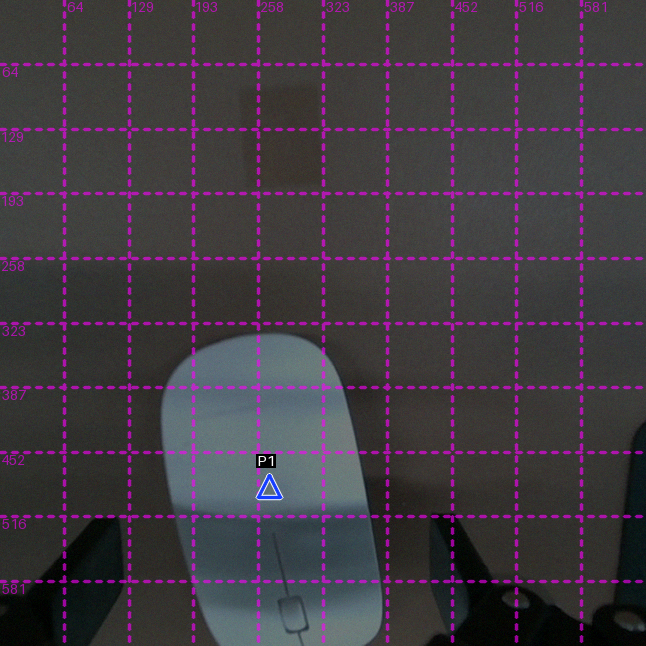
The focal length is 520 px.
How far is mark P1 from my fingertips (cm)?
About 1.4 cm.
